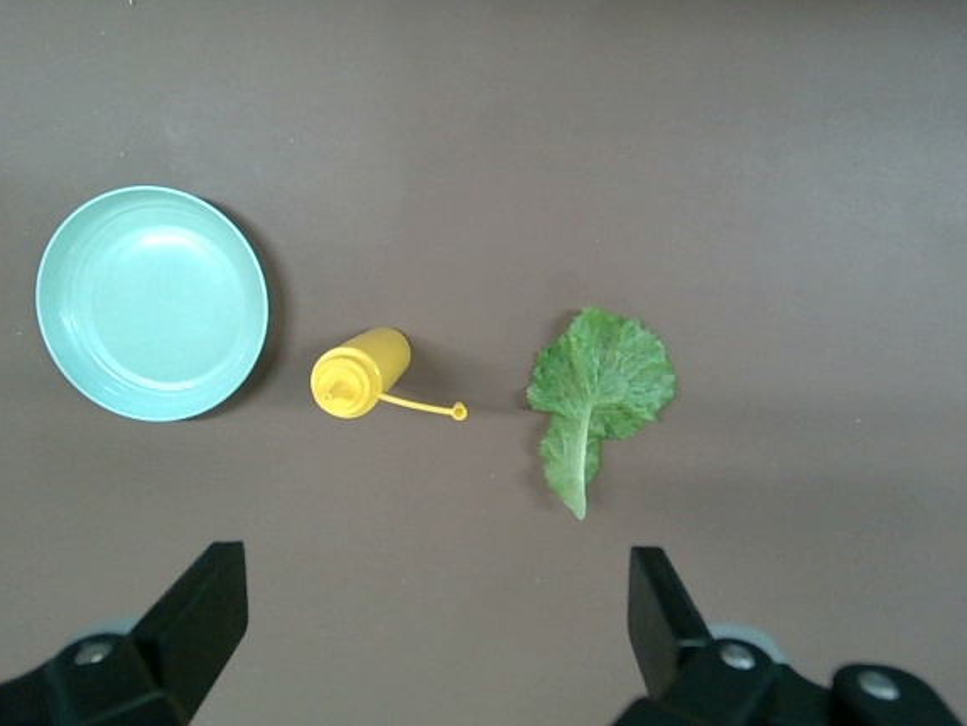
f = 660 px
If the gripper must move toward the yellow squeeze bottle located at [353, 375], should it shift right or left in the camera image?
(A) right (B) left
B
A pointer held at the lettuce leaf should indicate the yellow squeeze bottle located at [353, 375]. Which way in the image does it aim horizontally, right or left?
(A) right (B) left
B
